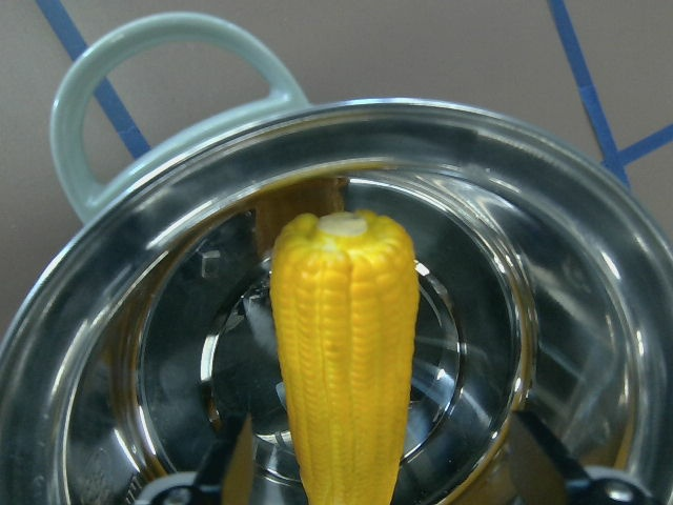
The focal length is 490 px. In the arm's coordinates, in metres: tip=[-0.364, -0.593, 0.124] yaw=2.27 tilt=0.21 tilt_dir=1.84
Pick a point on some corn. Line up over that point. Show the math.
Corn: pixel (344, 281)
Going straight down, the gripper lands at: (364, 404)
Offset right in the image ≈ -0.008 m
Offset up in the image ≈ 0.049 m
Image right, in the arm's axes = (cos(yaw), sin(yaw)) = (cos(2.27), sin(2.27)) = (-0.644, 0.765)
Image up, in the arm's axes = (-sin(yaw), cos(yaw)) = (-0.765, -0.644)
Move = offset right × image right + offset up × image up = -0.008 × (-0.644, 0.765) + 0.049 × (-0.765, -0.644) = (-0.032, -0.038) m
Target = tip + move = (-0.364, -0.593) + (-0.032, -0.038) = (-0.396, -0.631) m
Length of the move = √((-0.032)² + (-0.038)²) = 0.050 m
Lined up before the move (within 0.02 m)? 0.050 ≥ 0.02, so no
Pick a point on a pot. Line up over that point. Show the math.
Pot: pixel (141, 339)
Going straight down, the gripper lands at: (364, 404)
Offset right in the image ≈ -0.086 m
Offset up in the image ≈ 0.012 m
Image right, in the arm's axes = (cos(yaw), sin(yaw)) = (cos(2.27), sin(2.27)) = (-0.644, 0.765)
Image up, in the arm's axes = (-sin(yaw), cos(yaw)) = (-0.765, -0.644)
Move = offset right × image right + offset up × image up = -0.086 × (-0.644, 0.765) + 0.012 × (-0.765, -0.644) = (0.046, -0.074) m
Target = tip + move = (-0.364, -0.593) + (0.046, -0.074) = (-0.318, -0.667) m
Length of the move = √(0.046² + (-0.074)²) = 0.087 m
Lined up before the move (within 0.02 m)? 0.087 ≥ 0.02, so no
